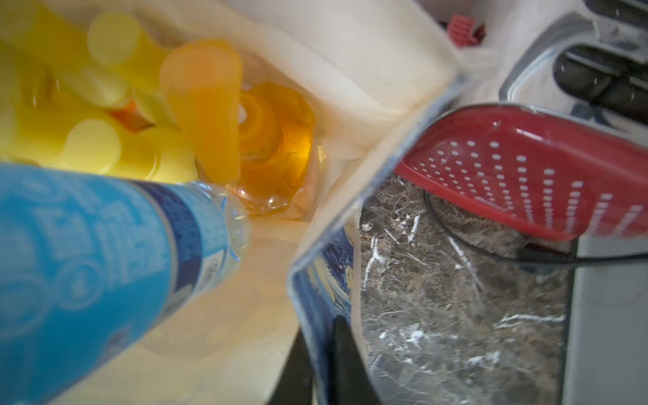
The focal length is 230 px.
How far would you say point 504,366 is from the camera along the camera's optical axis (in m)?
0.326

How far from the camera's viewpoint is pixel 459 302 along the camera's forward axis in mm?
334

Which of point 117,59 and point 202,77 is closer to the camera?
point 202,77

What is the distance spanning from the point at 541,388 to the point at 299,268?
465 millimetres

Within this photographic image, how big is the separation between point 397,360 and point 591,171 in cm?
29.9

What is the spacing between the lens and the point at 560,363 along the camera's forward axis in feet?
1.067

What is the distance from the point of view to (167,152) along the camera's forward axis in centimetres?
13.9

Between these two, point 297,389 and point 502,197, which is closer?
point 297,389

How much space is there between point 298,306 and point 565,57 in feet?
0.822

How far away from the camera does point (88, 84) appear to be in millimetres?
149

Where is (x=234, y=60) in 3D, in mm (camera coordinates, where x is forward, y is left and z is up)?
(84, 33, 49)

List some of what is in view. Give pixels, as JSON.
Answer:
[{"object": "water bottle", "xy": [87, 252]}]

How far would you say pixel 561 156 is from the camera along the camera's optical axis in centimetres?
17.1

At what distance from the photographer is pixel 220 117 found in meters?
0.083

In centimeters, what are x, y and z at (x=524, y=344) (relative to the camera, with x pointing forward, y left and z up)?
(32.8, -29.2, -19.4)

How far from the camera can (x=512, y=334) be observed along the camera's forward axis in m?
0.329

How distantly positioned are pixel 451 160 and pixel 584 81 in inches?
4.26

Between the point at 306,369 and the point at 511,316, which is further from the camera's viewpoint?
the point at 511,316
